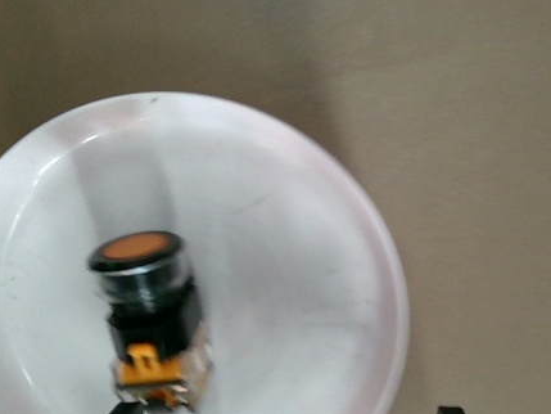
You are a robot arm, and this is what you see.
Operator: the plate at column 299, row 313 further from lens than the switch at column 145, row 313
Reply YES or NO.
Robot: YES
